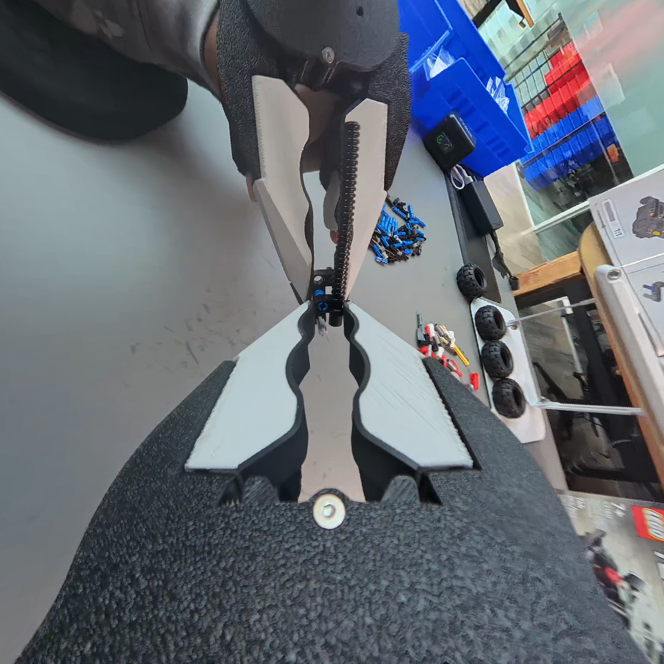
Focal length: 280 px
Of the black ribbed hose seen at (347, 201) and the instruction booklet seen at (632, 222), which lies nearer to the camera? the black ribbed hose
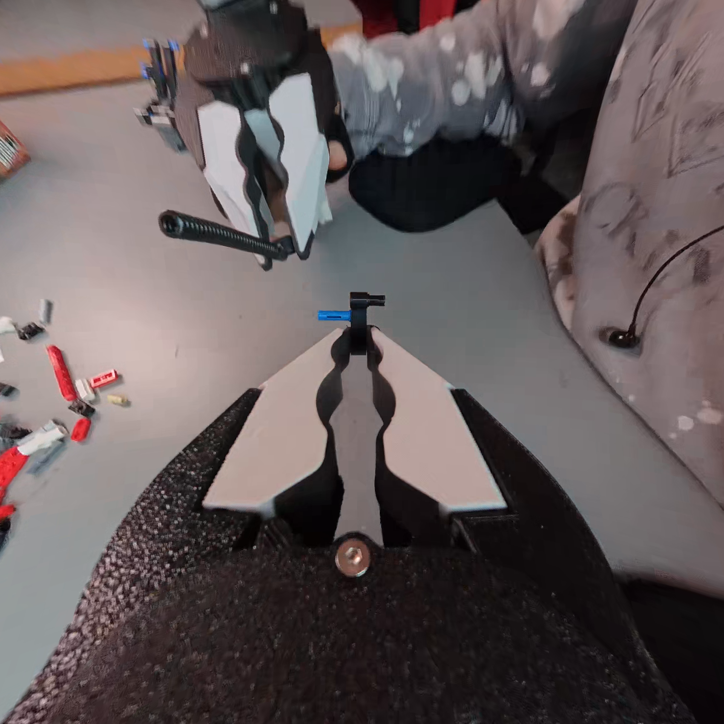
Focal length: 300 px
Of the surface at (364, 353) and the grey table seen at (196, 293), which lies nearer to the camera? the surface at (364, 353)
